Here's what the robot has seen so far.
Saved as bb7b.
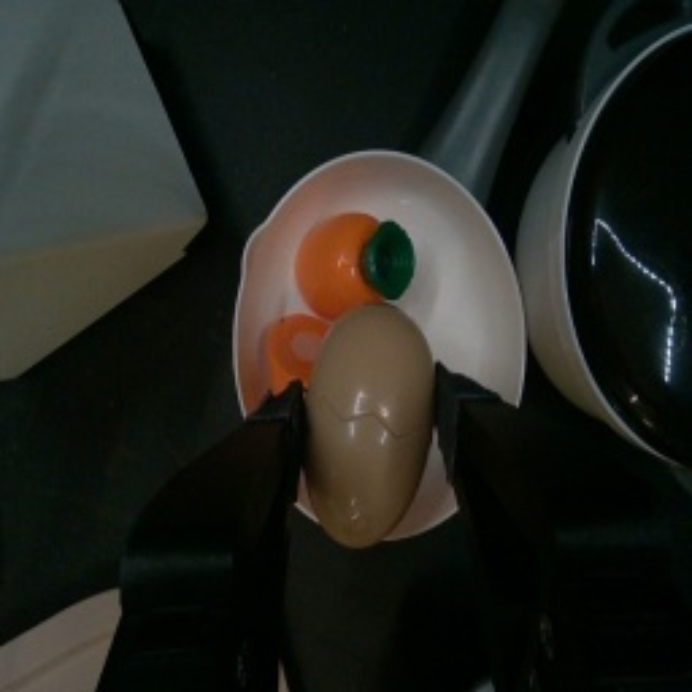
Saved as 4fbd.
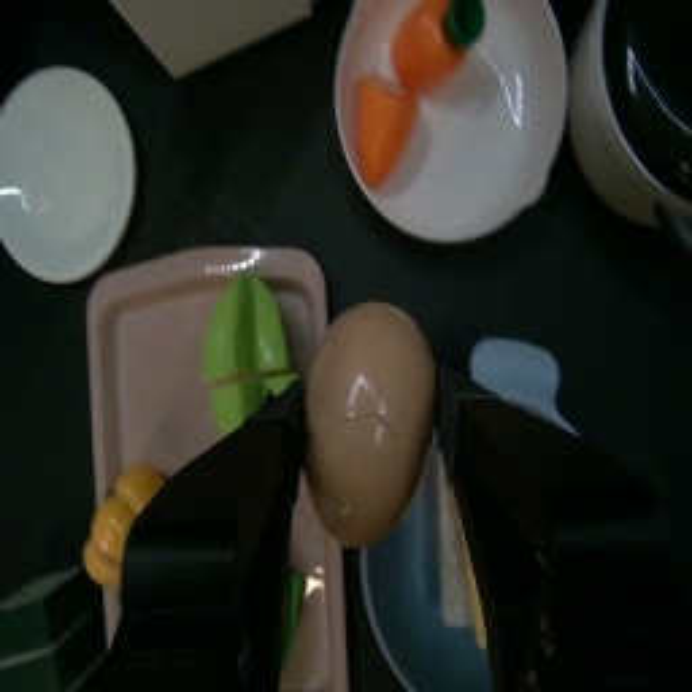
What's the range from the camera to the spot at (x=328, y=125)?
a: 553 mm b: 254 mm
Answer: b
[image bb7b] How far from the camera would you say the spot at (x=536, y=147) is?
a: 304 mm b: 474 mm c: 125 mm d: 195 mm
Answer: d
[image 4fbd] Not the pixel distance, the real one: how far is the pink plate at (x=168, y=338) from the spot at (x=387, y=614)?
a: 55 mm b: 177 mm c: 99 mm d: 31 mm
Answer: b
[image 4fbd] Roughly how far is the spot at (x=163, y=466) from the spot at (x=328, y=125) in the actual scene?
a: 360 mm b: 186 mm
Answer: b
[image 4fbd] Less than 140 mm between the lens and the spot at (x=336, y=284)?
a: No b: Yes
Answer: a
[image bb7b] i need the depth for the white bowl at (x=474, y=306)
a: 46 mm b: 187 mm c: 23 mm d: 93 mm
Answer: b
